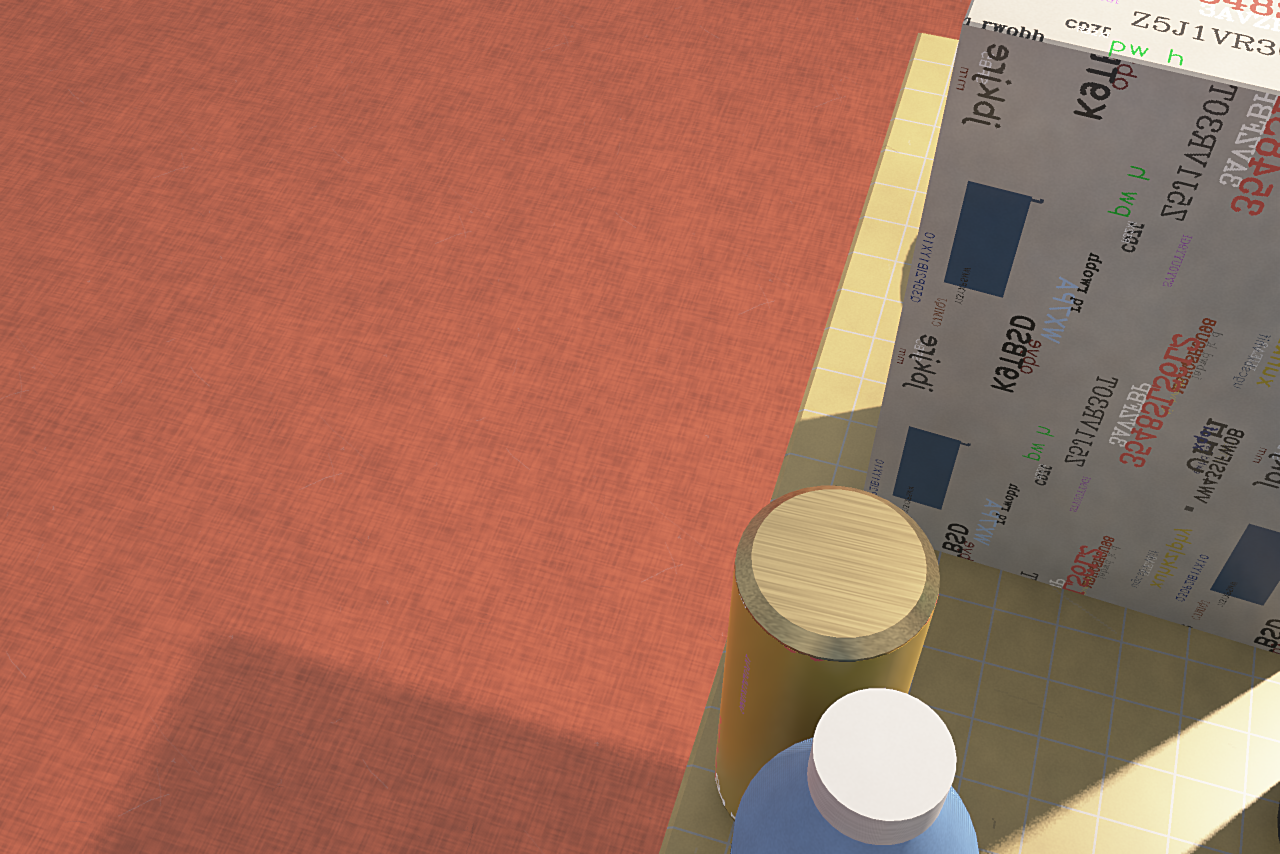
the can at [817, 620] depth from viewpoint: 0.371 m.
the surface at [1254, 641] depth value: 0.515 m.
extra depth of the surface at [1260, 631] over the surface at [845, 533]: 0.123 m.
the surface at [1143, 689] depth (from camera): 0.508 m.
